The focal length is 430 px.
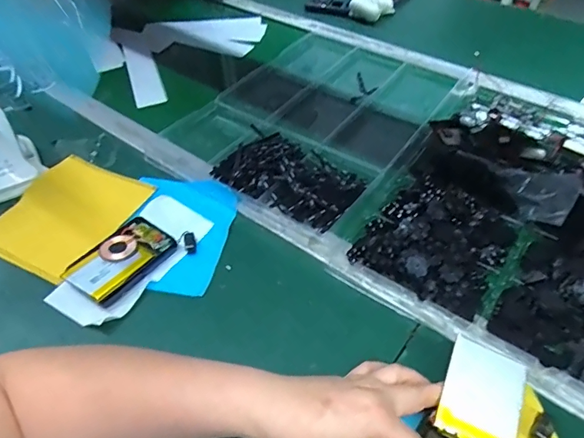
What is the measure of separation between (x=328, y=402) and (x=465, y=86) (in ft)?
1.886

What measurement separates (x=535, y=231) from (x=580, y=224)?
0.044 metres

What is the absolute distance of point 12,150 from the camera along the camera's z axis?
1.831 feet

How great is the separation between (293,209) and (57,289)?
27.3cm

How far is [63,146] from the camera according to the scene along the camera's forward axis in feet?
2.128

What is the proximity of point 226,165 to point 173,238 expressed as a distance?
13.0 centimetres

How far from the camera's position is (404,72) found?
716 mm

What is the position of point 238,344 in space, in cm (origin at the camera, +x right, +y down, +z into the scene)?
(-5.5, 12.8, 43.9)

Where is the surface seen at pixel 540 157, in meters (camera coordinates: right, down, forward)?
(0.330, -0.082, 0.572)

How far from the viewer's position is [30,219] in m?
0.557

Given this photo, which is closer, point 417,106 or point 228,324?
point 228,324

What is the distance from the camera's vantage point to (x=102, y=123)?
2.210ft

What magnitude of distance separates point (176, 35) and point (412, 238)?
2.328 feet

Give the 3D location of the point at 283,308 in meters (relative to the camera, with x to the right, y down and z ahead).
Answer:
(-0.009, 0.095, 0.458)

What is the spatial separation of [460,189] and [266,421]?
354mm

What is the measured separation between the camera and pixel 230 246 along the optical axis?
50.7cm

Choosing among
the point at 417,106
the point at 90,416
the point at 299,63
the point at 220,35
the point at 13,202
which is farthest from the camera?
the point at 220,35

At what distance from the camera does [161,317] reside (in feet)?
1.461

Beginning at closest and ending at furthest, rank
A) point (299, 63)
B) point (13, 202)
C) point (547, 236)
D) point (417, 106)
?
point (547, 236) → point (13, 202) → point (417, 106) → point (299, 63)

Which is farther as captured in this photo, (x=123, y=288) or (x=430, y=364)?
(x=123, y=288)

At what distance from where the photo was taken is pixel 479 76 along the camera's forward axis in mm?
699

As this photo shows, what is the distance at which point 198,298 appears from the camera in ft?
1.518

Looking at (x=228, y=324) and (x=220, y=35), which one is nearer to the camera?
(x=228, y=324)
